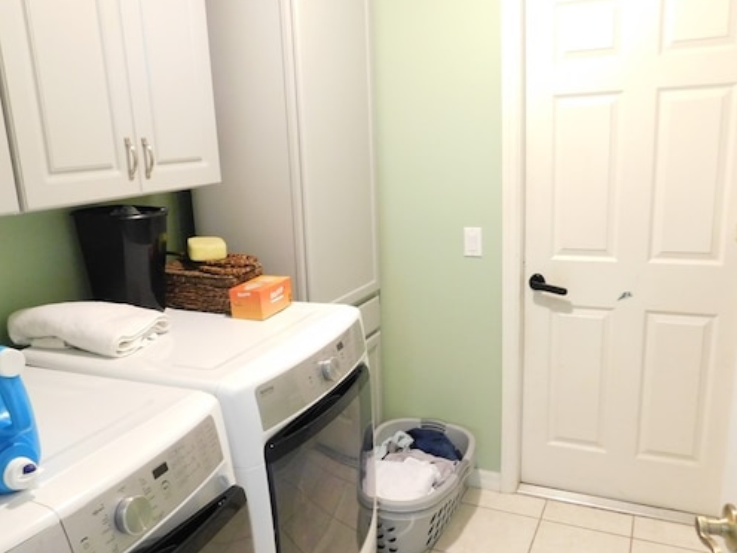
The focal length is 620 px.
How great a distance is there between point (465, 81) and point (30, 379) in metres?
1.71

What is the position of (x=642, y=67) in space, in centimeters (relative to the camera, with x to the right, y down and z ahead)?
(90, -68, 207)

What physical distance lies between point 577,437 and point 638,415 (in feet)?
0.81

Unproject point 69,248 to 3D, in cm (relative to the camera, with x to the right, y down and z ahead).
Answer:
(-86, -8, 176)

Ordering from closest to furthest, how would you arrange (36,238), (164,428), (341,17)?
(164,428) < (36,238) < (341,17)

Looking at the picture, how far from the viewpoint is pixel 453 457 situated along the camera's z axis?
2.39m

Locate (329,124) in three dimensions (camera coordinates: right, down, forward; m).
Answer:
(-0.13, -0.50, 2.07)

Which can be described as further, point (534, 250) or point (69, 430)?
point (534, 250)

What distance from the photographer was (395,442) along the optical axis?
2451 millimetres

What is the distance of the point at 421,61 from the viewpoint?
2.31 metres

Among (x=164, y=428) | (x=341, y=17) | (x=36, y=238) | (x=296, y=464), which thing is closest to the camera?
(x=164, y=428)

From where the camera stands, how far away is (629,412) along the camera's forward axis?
233 centimetres

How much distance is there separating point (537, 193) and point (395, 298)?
0.69 metres

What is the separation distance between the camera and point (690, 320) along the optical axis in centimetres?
218

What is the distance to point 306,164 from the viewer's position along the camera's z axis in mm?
1950

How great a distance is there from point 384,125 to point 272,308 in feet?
3.32

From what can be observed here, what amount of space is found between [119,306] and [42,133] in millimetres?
450

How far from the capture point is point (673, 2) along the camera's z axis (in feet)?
6.58

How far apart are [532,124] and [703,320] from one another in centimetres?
91

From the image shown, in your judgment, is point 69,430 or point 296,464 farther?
point 296,464

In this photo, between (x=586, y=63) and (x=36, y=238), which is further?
(x=586, y=63)

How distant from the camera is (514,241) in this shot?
7.54 feet

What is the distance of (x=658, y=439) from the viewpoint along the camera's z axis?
2.31m
